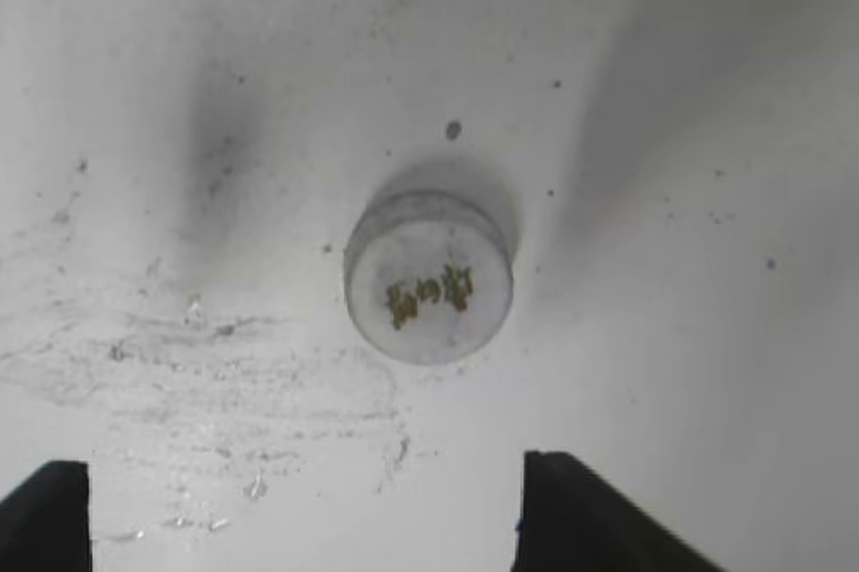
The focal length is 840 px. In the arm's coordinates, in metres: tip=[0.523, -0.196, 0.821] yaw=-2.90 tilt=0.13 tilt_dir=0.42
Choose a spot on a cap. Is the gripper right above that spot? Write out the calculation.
Cap: at (430, 276)
Going straight down, the gripper lands at: (335, 363)
Error right in the picture ≈ 0.016 m
Error up in the picture ≈ 0.024 m
Picture right, in the arm's axes = (cos(yaw), sin(yaw)) = (cos(-2.90), sin(-2.90)) = (-0.971, -0.239)
Picture up, in the arm's axes = (-sin(yaw), cos(yaw)) = (0.239, -0.971)
Move = error right * picture right + error up * picture up = 0.016 * (-0.971, -0.239) + 0.024 * (0.239, -0.971) = (-0.010, -0.027) m
Target = tip + move = (0.523, -0.196) + (-0.010, -0.027) = (0.513, -0.223) m
Distance to move = sqrt((-0.010)^2 + (-0.027)^2) = 0.029 m
Lined up (within 0.02 m)? 0.029 >= 0.02, so no
